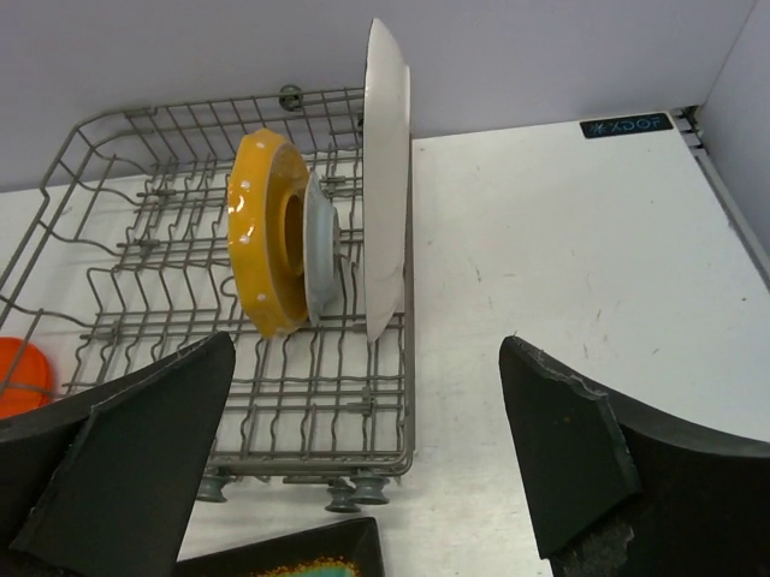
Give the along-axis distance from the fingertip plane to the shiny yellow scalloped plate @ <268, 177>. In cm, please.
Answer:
22.7cm more.
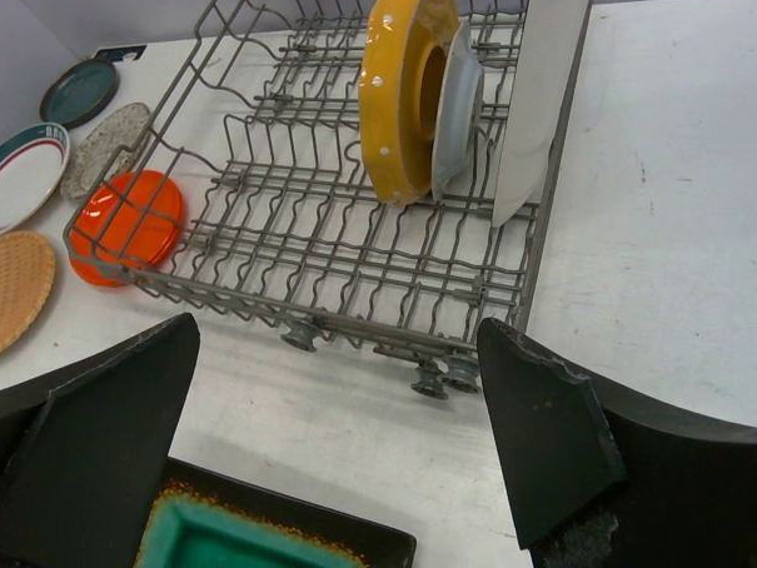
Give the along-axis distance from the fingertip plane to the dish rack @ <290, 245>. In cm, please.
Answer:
26.0cm more.
